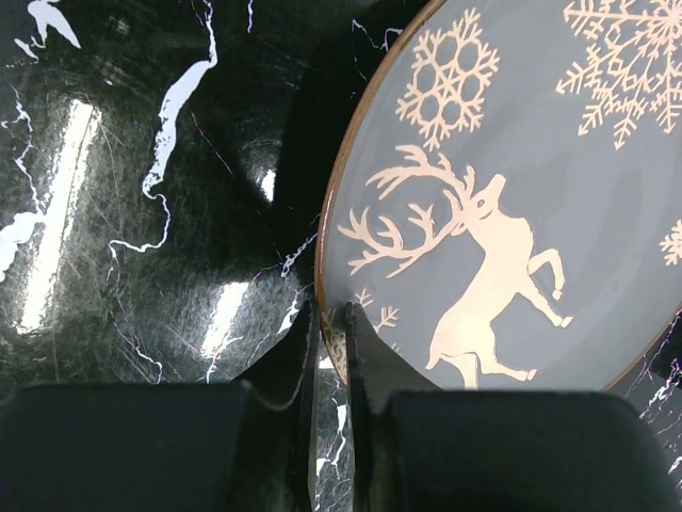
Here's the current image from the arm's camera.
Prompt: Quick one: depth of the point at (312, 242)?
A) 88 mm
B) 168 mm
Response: B)

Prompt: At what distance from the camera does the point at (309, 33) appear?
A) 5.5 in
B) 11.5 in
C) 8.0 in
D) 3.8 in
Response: A)

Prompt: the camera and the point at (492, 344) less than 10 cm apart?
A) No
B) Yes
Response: A)

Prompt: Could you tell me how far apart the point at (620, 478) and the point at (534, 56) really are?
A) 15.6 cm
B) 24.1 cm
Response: A)

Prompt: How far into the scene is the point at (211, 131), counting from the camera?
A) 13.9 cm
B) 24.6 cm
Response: A)

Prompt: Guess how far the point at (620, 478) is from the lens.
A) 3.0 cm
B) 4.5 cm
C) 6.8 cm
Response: A)

